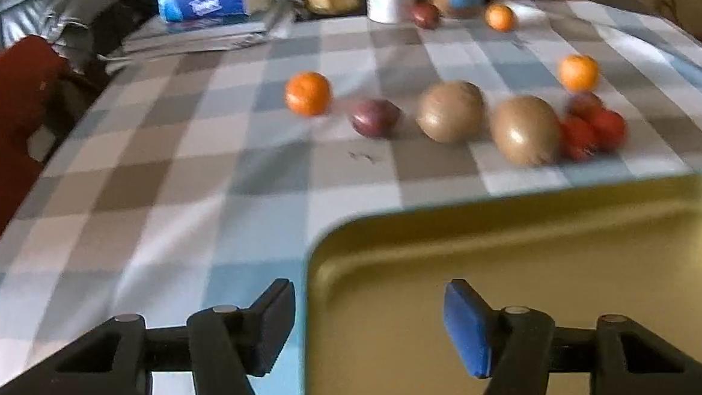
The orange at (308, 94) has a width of 4.2 centimeters.
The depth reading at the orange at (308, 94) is 38.6 centimeters.
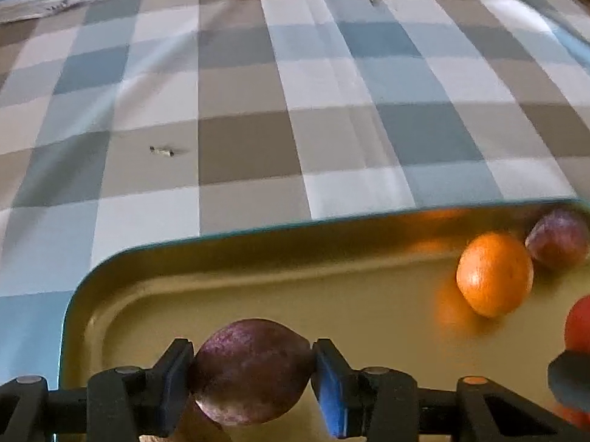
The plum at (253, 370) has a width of 3.3 centimeters.
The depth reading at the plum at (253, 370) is 12.6 centimeters.
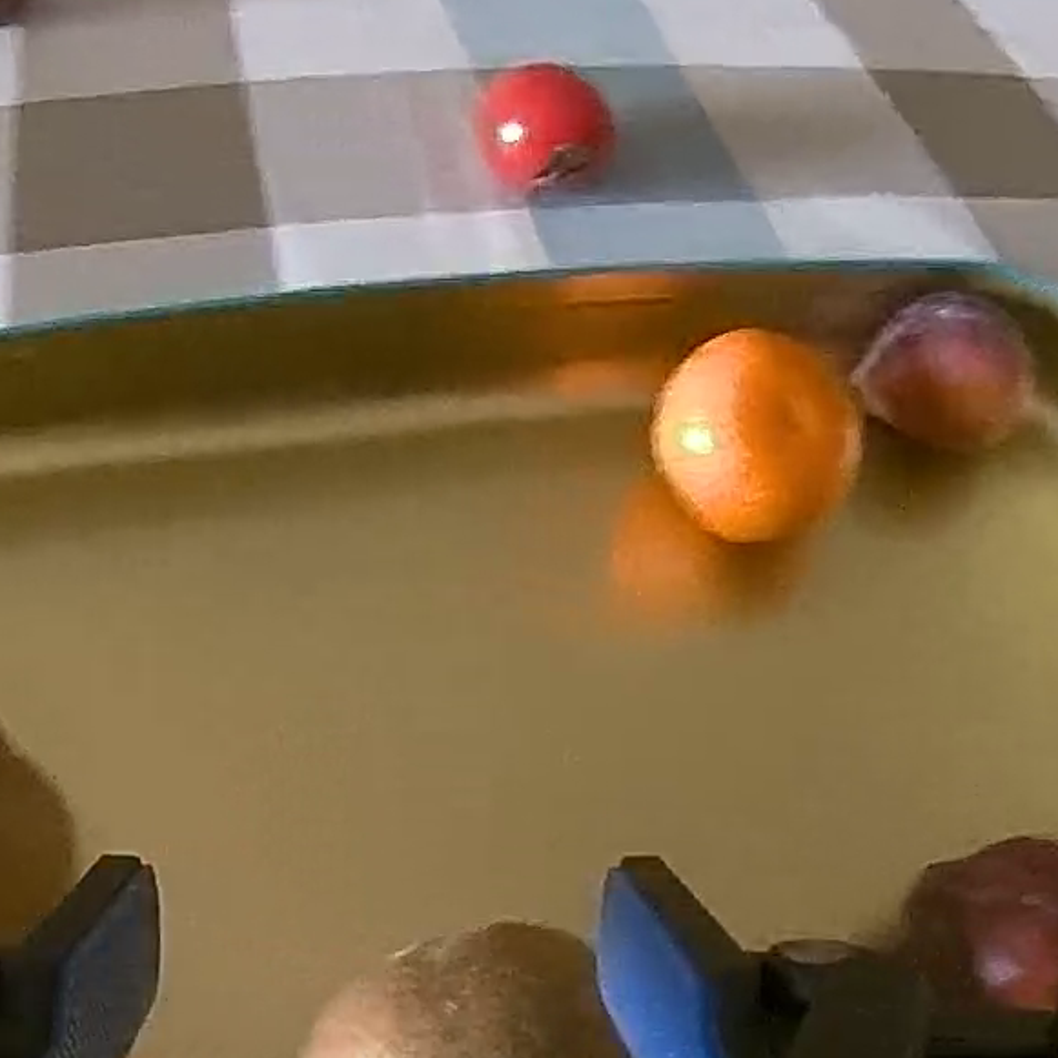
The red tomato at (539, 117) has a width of 3.4 centimeters.
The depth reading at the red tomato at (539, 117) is 31.4 centimeters.
